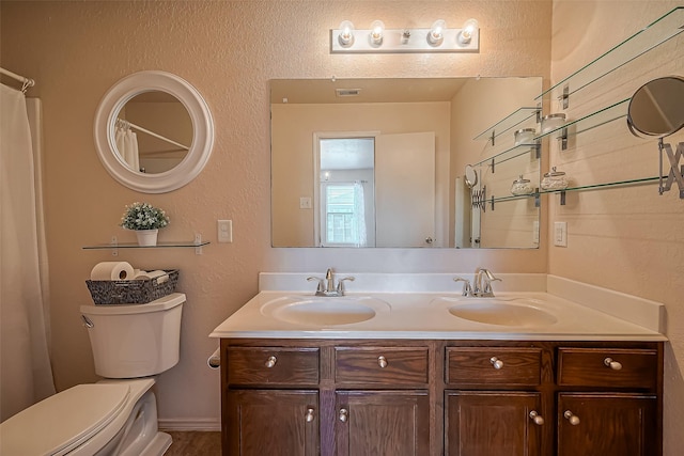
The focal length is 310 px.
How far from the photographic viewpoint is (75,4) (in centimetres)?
164

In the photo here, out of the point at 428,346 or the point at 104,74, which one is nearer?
the point at 428,346

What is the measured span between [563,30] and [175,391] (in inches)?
109

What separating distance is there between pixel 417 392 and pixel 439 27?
1.68 meters

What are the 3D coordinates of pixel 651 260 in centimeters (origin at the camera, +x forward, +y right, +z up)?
(109, 110, -11)

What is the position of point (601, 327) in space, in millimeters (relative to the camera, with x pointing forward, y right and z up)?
(1133, 955, -366)

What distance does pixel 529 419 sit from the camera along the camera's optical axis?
1.08 m

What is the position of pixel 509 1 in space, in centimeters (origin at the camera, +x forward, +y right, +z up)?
(160, 87, 118)

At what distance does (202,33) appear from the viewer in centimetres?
163

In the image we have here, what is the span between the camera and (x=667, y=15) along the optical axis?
0.98 m

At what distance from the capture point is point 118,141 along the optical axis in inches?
66.2

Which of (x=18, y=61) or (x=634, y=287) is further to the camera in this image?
(x=18, y=61)

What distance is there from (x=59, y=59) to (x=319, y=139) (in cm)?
146

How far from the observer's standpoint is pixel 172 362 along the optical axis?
62.4 inches

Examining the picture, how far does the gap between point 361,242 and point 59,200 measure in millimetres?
1666

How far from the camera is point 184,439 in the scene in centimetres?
165

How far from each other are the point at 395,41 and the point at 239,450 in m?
1.97

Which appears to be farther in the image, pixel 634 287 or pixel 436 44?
pixel 436 44

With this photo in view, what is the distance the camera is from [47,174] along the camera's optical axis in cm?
167

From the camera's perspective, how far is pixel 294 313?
1.50 m

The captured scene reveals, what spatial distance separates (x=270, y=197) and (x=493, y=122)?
1.25 metres
